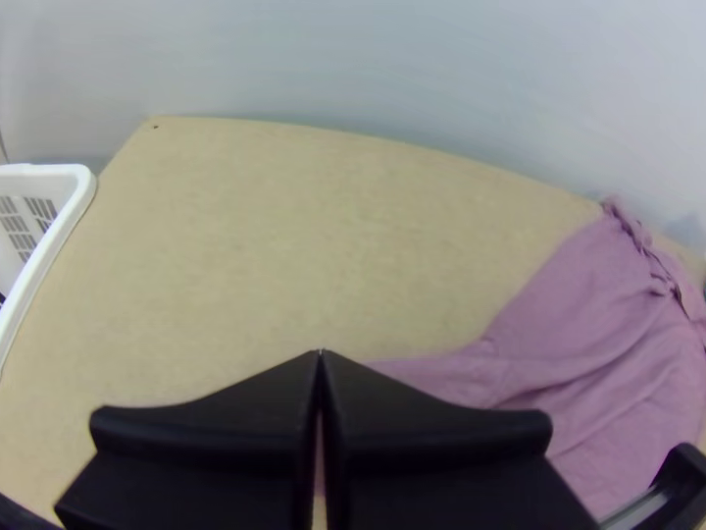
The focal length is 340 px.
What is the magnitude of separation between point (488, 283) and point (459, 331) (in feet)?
0.194

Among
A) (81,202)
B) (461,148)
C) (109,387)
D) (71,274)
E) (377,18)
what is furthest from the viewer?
(461,148)

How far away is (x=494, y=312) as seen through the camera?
25.5 centimetres

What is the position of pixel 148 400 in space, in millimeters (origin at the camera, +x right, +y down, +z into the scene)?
(-124, 84, 168)

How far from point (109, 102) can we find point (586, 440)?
62.7 centimetres

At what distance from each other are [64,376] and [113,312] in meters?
0.062

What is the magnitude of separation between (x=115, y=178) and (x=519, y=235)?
41.9 centimetres

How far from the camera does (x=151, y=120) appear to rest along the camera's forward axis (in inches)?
13.54

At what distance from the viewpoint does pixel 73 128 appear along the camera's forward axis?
33.9 centimetres

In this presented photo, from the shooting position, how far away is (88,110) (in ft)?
1.063

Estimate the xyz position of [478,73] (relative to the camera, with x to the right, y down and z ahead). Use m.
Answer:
(0.149, -0.219, 0.326)

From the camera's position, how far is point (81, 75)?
28.1cm

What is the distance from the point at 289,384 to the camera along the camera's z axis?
0.068m

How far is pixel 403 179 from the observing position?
1.099ft

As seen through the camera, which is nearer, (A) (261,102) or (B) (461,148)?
(A) (261,102)

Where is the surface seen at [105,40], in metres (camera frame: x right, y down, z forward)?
(-0.286, -0.275, 0.255)

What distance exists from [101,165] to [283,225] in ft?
1.193

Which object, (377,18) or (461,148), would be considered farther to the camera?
(461,148)

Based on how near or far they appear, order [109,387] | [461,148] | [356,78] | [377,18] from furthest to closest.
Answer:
[461,148]
[356,78]
[377,18]
[109,387]

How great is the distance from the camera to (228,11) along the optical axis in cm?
26.4

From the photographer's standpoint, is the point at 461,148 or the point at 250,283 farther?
the point at 461,148

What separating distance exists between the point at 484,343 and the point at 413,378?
68mm

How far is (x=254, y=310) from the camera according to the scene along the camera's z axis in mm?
221
